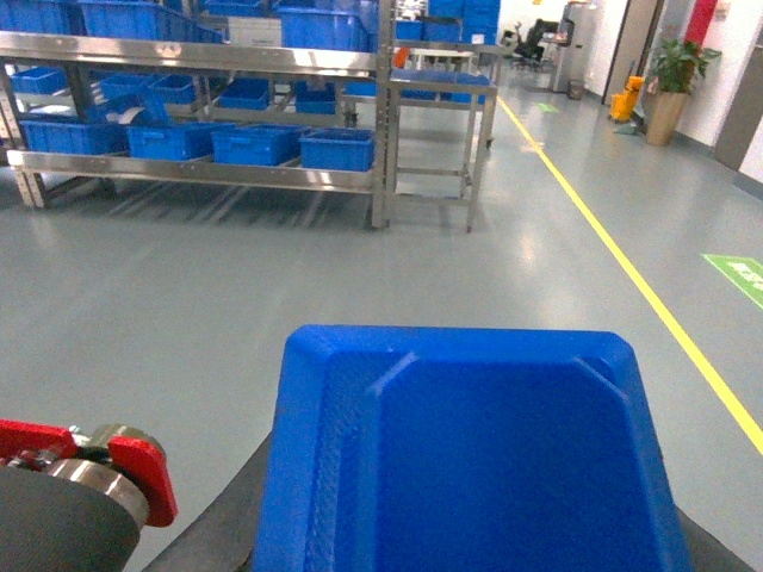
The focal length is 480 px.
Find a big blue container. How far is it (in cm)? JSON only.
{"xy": [318, 143], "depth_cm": 240.3}
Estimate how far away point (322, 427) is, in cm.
6.4
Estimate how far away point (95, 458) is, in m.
0.376
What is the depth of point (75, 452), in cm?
37.4
